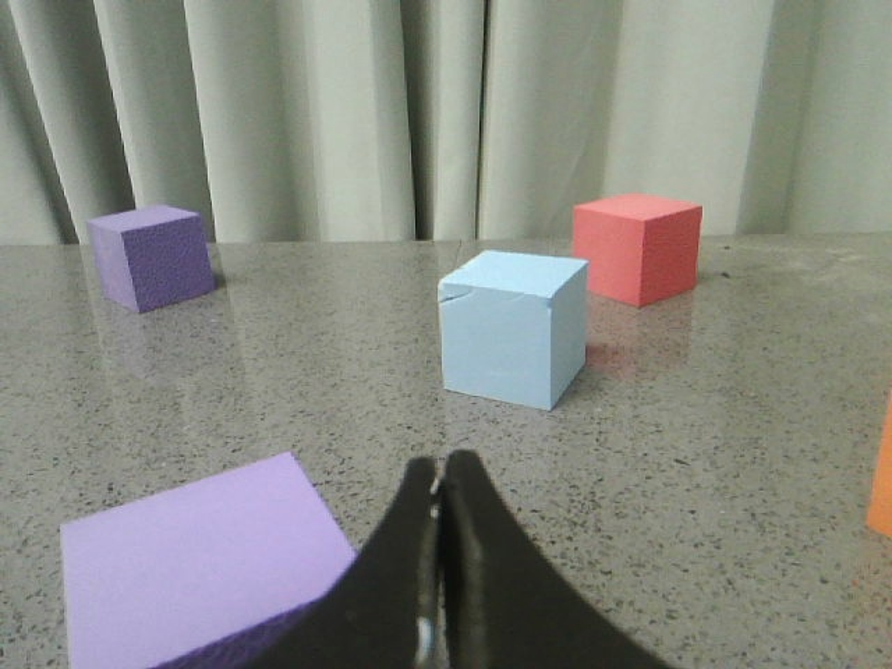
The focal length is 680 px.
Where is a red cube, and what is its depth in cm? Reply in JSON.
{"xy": [637, 247], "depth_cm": 44.7}
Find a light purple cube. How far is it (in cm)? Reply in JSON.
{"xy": [197, 559], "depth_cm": 16.2}
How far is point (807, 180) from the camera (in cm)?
61.4
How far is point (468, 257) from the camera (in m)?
0.585
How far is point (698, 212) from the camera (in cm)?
46.5
